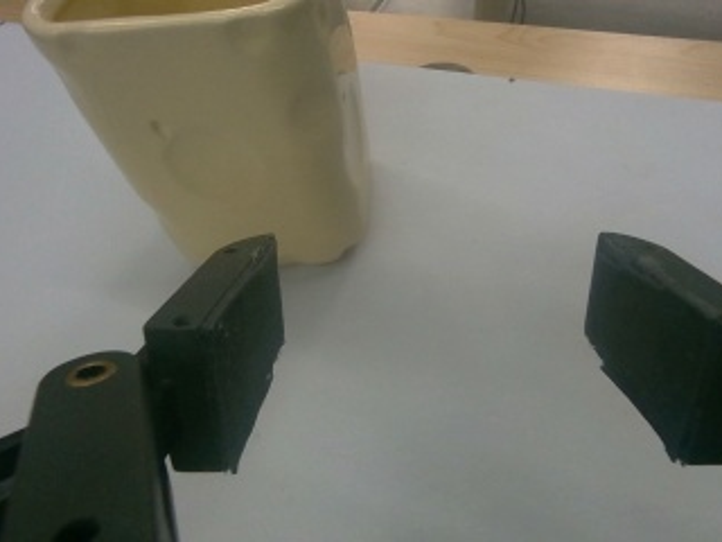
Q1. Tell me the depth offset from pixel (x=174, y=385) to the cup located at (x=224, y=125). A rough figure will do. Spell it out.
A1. Eight centimetres

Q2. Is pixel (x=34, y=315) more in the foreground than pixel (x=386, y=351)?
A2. No

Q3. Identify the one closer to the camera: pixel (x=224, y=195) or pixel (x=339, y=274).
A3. Pixel (x=224, y=195)

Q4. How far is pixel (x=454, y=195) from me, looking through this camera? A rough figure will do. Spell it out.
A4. Twenty-three centimetres

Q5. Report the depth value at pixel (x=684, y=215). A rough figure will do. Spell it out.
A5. Twenty centimetres

